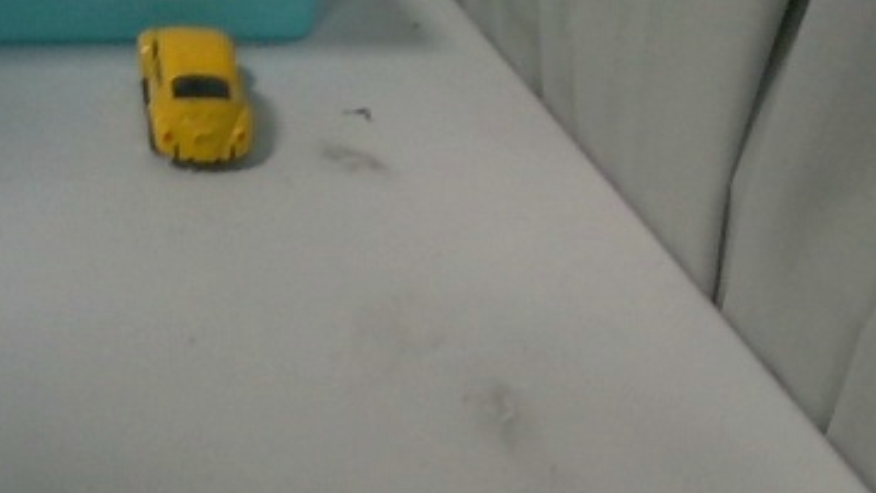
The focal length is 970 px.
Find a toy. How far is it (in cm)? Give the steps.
Position in the image: (190, 78)
Opposite edges: (145, 99), (244, 89)
Span in the image = sqrt((244 - 145)^2 + (99 - 89)^2) = 100 px
Real span ≈ 4.6 cm
Depth = focal length * real span / span in the image = 970 * 4.6 / 100 = 44.6 cm
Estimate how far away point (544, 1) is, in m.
0.523
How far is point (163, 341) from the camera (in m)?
0.374
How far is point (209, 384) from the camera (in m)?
0.362
